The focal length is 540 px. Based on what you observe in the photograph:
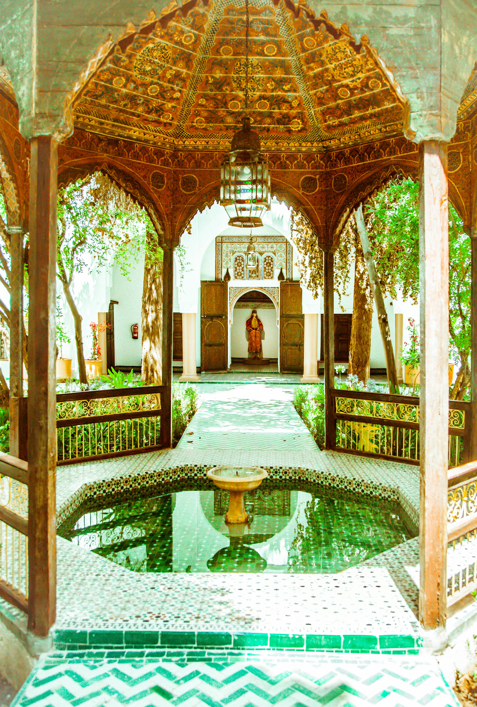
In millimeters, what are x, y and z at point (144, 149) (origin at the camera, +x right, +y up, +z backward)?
(-1031, 2237, -5973)

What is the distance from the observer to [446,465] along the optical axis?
8.98 feet

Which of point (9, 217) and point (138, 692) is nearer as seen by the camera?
point (138, 692)

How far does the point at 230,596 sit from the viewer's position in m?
3.14

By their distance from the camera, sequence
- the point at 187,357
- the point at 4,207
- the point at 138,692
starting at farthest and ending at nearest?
the point at 187,357 → the point at 4,207 → the point at 138,692

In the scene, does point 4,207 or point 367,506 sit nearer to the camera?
point 367,506

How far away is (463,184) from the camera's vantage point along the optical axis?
198 inches

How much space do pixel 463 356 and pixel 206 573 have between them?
4655mm

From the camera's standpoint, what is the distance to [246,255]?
16281mm

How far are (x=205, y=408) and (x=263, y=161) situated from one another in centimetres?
669

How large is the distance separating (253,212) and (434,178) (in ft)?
6.12

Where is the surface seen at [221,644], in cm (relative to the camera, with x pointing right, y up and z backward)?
(-9, -146, -272)

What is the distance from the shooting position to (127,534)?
447 cm

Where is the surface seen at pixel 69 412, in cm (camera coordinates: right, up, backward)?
(-186, -66, -602)

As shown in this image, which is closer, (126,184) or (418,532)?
(418,532)

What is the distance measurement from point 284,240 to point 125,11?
45.2ft

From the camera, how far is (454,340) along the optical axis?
22.6 feet

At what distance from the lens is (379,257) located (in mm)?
7891

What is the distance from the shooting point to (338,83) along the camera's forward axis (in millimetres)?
4793

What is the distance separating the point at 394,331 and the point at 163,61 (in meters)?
12.9

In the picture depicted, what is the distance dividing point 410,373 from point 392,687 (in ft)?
38.4

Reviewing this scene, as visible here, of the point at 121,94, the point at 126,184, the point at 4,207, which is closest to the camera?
the point at 121,94

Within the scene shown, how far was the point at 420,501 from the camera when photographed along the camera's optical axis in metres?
2.76
